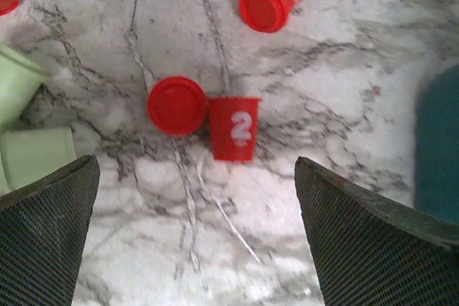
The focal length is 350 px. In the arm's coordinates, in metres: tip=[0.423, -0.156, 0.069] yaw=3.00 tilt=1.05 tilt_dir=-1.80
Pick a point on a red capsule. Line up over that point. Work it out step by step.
Red capsule: pixel (233, 127)
Spot straight below the gripper: (173, 169)
Gap right in the image ~ 0.031 m
Gap up in the image ~ 0.023 m
Image right, in the arm's axes = (cos(yaw), sin(yaw)) = (cos(3.00), sin(3.00)) = (-0.990, 0.141)
Image up, in the arm's axes = (-sin(yaw), cos(yaw)) = (-0.141, -0.990)
Move = gap right * image right + gap up * image up = 0.031 * (-0.990, 0.141) + 0.023 * (-0.141, -0.990) = (-0.034, -0.018) m
Goal = tip + move = (0.423, -0.156) + (-0.034, -0.018) = (0.389, -0.174) m
Distance to move = sqrt((-0.034)**2 + (-0.018)**2) = 0.038 m
Lined up before the move (within 0.02 m)? 0.038 >= 0.02, so no
